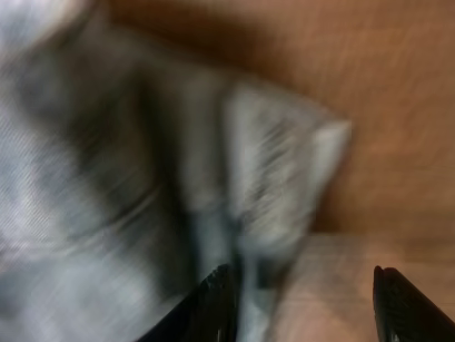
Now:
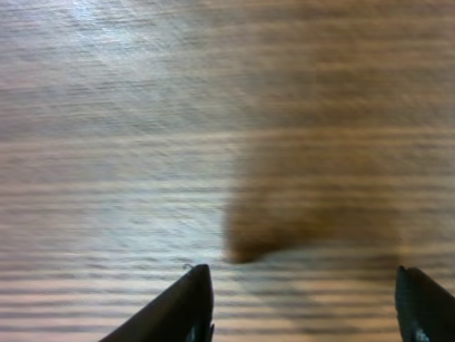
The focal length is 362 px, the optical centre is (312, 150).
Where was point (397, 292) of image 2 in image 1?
on the gripper
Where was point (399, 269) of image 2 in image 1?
on the gripper
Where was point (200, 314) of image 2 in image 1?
on the gripper
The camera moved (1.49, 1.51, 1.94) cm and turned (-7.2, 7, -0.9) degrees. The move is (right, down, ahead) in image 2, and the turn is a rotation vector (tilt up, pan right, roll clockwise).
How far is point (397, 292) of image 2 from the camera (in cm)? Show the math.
Match in image 1: it moves with the camera, so can't triangulate
Depth ≈ 9.4 cm
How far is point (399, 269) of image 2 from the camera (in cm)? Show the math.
Match in image 1: it moves with the camera, so can't triangulate
Depth ≈ 9.6 cm
